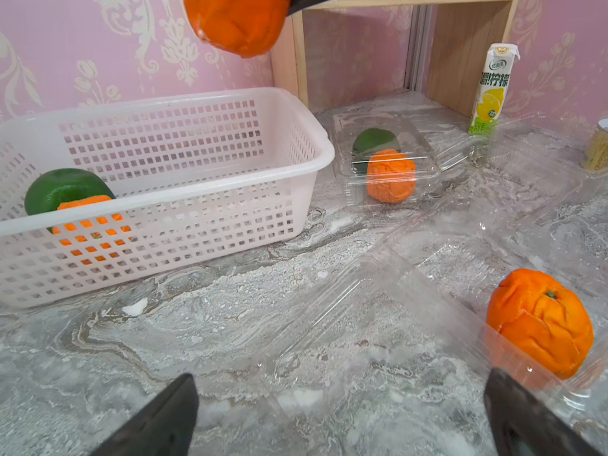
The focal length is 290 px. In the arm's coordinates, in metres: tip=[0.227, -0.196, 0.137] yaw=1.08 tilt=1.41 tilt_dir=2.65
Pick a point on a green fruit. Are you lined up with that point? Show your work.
Green fruit: pixel (63, 186)
Where the gripper would land if lowered straight down: below the image
Gap right in the image ≈ -0.294 m
Gap up in the image ≈ 0.221 m
Image right, in the arm's axes = (cos(yaw), sin(yaw)) = (cos(1.08), sin(1.08)) = (0.471, 0.882)
Image up, in the arm's axes = (-sin(yaw), cos(yaw)) = (-0.882, 0.471)
Move = gap right × image right + gap up × image up = -0.294 × (0.471, 0.882) + 0.221 × (-0.882, 0.471) = (-0.333, -0.155) m
New position = tip + move = (0.227, -0.196) + (-0.333, -0.155) = (-0.106, -0.351) m
Length of the move = √((-0.333)² + (-0.155)²) = 0.367 m
Lined up (within 0.02 m)? 0.367 ≥ 0.02, so no
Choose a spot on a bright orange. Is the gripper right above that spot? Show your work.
Bright orange: pixel (237, 4)
Where the gripper would land if lowered straight down: below the image
Gap right in the image ≈ -0.070 m
Gap up in the image ≈ 0.186 m
Image right, in the arm's axes = (cos(yaw), sin(yaw)) = (cos(1.08), sin(1.08)) = (0.471, 0.882)
Image up, in the arm's axes = (-sin(yaw), cos(yaw)) = (-0.882, 0.471)
Move = gap right × image right + gap up × image up = -0.070 × (0.471, 0.882) + 0.186 × (-0.882, 0.471) = (-0.197, 0.026) m
New position = tip + move = (0.227, -0.196) + (-0.197, 0.026) = (0.030, -0.170) m
Length of the move = √((-0.197)² + 0.026²) = 0.199 m
Lined up (within 0.02 m)? 0.199 ≥ 0.02, so no
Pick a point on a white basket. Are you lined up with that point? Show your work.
White basket: pixel (208, 164)
Where the gripper would land if lowered straight down: below the image
Gap right in the image ≈ -0.210 m
Gap up in the image ≈ 0.369 m
Image right, in the arm's axes = (cos(yaw), sin(yaw)) = (cos(1.08), sin(1.08)) = (0.471, 0.882)
Image up, in the arm's axes = (-sin(yaw), cos(yaw)) = (-0.882, 0.471)
Move = gap right × image right + gap up × image up = -0.210 × (0.471, 0.882) + 0.369 × (-0.882, 0.471) = (-0.424, -0.011) m
New position = tip + move = (0.227, -0.196) + (-0.424, -0.011) = (-0.197, -0.207) m
Length of the move = √((-0.424)² + (-0.011)²) = 0.424 m
Lined up (within 0.02 m)? 0.424 ≥ 0.02, so no
